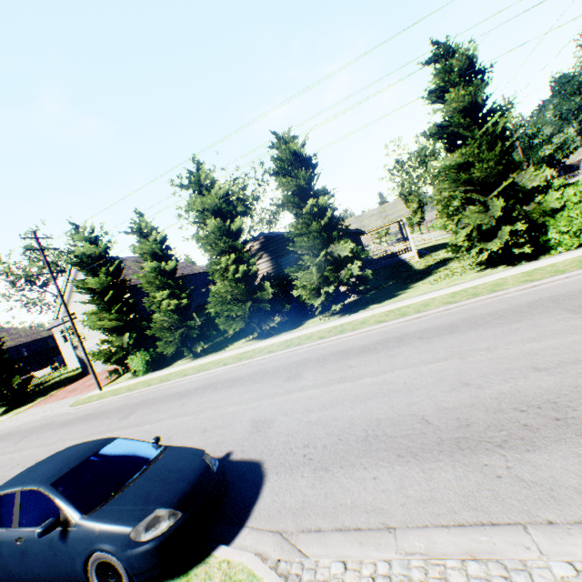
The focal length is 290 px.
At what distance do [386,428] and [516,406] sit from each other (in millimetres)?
2133

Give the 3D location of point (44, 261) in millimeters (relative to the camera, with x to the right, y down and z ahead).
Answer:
(-17088, -2046, 20141)

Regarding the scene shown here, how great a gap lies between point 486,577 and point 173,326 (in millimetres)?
20646

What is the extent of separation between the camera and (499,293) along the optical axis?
1032cm

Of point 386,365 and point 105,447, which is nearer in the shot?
point 105,447

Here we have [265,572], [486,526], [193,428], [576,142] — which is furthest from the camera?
[576,142]

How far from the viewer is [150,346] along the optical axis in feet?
70.7

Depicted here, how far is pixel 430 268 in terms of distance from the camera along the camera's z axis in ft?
70.1

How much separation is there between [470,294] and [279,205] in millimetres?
10417

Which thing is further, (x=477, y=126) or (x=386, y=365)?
(x=477, y=126)

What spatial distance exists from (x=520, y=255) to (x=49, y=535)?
19722mm

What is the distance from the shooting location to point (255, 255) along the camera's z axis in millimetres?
18312

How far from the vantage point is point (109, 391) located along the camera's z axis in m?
19.3

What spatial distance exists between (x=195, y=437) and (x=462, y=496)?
662 cm

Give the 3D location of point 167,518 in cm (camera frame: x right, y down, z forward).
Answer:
(-168, 311, 398)

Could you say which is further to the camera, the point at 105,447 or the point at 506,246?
the point at 506,246

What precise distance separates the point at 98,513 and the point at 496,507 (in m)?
5.09

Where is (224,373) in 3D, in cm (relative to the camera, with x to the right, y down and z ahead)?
(-314, 386, 1366)

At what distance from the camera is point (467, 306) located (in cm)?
1040

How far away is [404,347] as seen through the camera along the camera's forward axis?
8828 millimetres

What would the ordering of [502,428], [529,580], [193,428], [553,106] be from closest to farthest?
[529,580]
[502,428]
[193,428]
[553,106]

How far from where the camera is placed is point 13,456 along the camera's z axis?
12.7 meters

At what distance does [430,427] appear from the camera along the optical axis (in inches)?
197
